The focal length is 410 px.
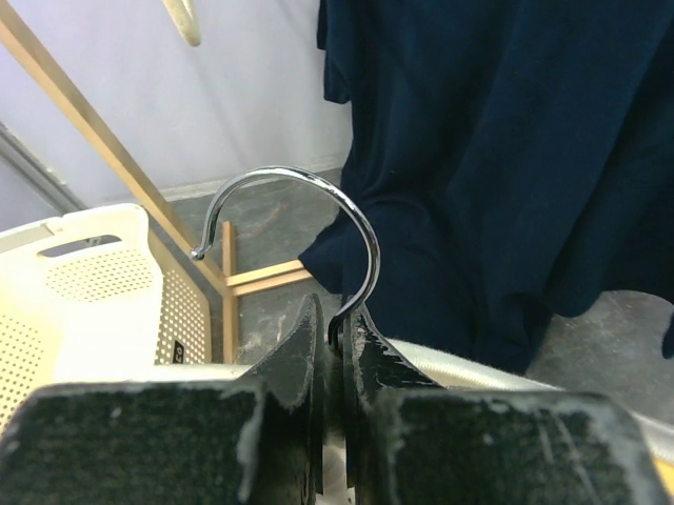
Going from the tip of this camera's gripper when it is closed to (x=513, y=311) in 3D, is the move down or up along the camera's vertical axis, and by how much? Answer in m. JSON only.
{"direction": "down", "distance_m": 0.042}

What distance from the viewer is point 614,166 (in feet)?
0.841

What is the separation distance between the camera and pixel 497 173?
1.175 feet

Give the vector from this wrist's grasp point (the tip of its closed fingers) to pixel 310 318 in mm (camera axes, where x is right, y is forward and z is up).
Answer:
(-7, -31, 0)

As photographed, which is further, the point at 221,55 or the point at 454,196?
the point at 221,55

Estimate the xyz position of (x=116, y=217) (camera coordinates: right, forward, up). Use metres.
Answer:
(-0.276, 0.495, 0.042)

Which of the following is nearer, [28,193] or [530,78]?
[530,78]

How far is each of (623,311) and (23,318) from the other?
0.788 m

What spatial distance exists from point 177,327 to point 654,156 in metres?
0.469

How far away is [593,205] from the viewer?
0.281 metres

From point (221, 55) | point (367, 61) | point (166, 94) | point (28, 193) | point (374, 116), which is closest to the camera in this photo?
point (367, 61)

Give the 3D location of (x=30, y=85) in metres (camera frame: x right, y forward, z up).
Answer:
(-0.466, 0.604, 0.247)

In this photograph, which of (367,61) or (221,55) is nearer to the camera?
(367,61)

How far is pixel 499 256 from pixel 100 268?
519 mm

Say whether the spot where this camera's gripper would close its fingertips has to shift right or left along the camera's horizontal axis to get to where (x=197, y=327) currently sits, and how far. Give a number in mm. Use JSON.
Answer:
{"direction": "left", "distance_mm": 188}

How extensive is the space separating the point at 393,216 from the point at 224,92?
0.323m

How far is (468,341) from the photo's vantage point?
495mm

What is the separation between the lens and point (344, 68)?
1.493 feet

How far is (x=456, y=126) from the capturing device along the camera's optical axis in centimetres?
40.6

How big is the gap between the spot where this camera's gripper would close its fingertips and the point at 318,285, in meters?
0.457

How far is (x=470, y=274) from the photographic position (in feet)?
1.634

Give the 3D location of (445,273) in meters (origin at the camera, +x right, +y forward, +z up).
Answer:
(0.128, 0.516, -0.027)

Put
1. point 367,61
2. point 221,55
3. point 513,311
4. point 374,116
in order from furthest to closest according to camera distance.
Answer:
point 221,55
point 374,116
point 367,61
point 513,311

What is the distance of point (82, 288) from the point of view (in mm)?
594

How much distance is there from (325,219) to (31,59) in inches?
17.19

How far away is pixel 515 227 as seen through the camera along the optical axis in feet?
1.117

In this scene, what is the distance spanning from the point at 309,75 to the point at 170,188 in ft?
1.162
